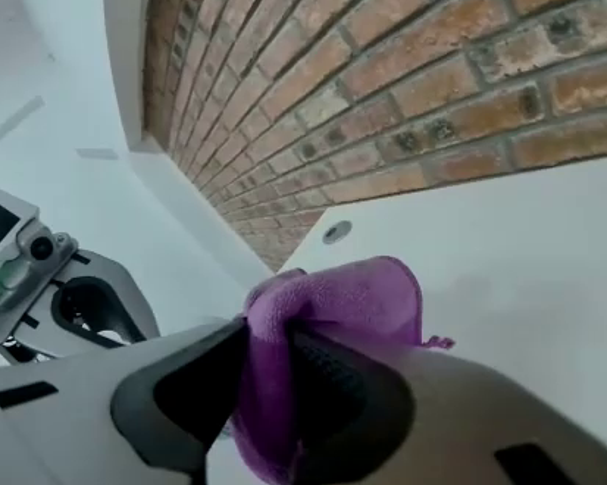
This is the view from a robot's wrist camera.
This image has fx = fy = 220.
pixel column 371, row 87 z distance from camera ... 28cm.
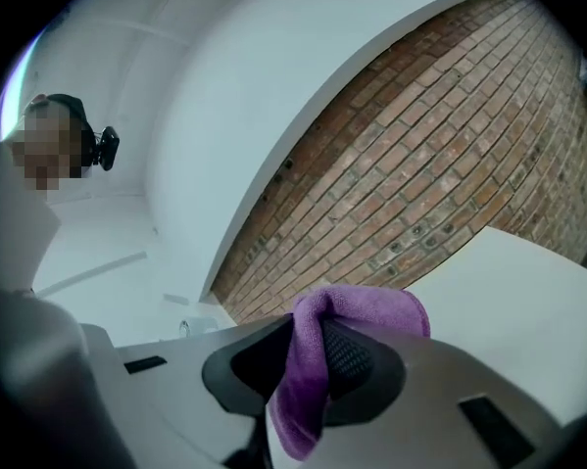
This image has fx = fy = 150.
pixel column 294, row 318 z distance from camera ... 10cm.
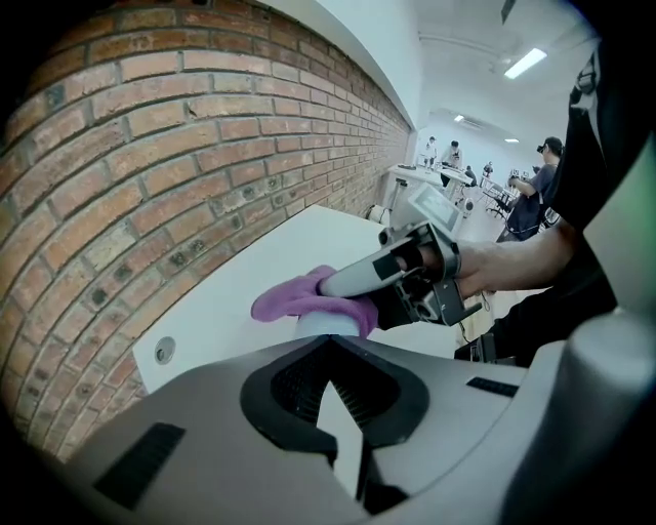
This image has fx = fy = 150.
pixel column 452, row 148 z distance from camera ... 281cm.
